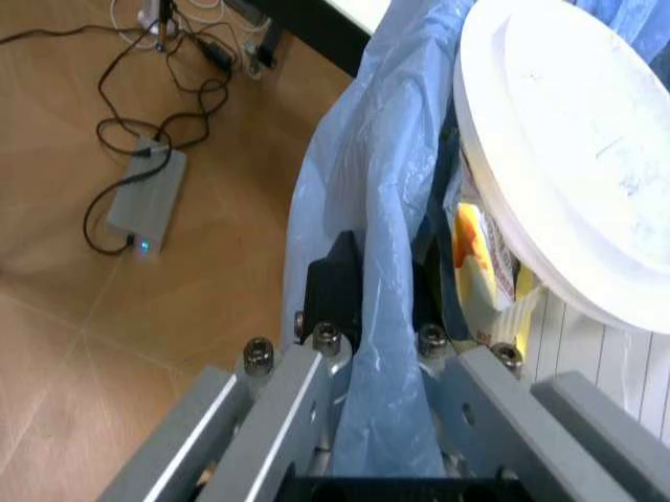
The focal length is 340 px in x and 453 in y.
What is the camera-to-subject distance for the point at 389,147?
80mm

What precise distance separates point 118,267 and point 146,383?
240 millimetres

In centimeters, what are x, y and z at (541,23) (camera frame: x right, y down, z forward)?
(6.0, -4.9, 9.6)

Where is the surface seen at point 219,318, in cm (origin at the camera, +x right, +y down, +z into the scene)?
(-30.9, 13.8, 93.1)

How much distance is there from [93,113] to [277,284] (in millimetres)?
661

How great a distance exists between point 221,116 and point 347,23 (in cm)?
103.3

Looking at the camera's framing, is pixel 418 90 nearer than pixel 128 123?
Yes

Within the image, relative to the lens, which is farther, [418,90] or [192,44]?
[192,44]

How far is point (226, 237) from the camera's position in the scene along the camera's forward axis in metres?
1.037

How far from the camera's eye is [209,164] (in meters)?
1.111

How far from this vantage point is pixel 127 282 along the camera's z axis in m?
0.862

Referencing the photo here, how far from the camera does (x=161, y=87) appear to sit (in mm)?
1143

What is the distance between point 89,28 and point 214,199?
0.599 metres

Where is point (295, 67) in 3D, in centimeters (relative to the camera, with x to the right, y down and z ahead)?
(-16.2, -61.8, 151.9)

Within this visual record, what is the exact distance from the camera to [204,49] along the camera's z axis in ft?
4.229

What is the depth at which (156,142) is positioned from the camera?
1.015 meters

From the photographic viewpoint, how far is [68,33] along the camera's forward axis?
3.493 ft

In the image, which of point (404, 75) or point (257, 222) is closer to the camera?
point (404, 75)

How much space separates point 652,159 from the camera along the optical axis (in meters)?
0.093

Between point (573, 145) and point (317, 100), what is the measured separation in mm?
1492

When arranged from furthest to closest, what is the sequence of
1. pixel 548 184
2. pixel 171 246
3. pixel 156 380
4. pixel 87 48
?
1. pixel 87 48
2. pixel 171 246
3. pixel 156 380
4. pixel 548 184

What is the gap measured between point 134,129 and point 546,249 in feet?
3.919

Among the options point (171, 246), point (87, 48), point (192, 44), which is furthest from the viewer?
point (192, 44)
